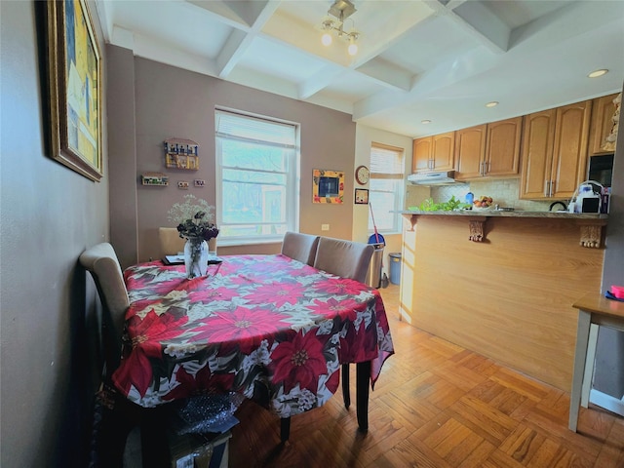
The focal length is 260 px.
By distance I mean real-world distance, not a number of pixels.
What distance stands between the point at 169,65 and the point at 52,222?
249 cm

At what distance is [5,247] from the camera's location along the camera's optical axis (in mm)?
530

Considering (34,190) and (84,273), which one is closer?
(34,190)

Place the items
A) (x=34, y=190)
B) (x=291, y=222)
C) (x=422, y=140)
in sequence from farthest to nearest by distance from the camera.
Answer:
1. (x=422, y=140)
2. (x=291, y=222)
3. (x=34, y=190)

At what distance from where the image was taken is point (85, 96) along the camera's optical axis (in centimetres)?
124

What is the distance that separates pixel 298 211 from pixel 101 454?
2.82 metres

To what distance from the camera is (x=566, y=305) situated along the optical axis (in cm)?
176

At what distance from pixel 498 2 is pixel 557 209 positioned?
2632mm

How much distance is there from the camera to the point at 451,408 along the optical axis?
159 cm

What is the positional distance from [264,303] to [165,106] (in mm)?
2486

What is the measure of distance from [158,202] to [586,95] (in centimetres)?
462

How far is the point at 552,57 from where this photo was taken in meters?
2.18

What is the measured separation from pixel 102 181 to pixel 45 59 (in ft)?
4.98

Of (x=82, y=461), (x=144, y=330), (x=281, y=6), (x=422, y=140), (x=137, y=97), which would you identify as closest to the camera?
(x=144, y=330)

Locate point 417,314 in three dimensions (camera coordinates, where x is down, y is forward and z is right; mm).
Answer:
(822, 2699, 1081)

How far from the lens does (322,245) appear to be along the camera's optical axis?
6.48ft

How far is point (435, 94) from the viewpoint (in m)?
2.91

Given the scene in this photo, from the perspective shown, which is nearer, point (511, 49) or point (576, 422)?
point (576, 422)

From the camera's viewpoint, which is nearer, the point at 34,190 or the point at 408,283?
the point at 34,190

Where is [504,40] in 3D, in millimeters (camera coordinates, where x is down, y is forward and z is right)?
(-1575, 2150, 1567)

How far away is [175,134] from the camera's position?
2697 millimetres

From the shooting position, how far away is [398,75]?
2.94 m

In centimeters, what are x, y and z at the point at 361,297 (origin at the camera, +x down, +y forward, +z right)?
(30, 126, 23)
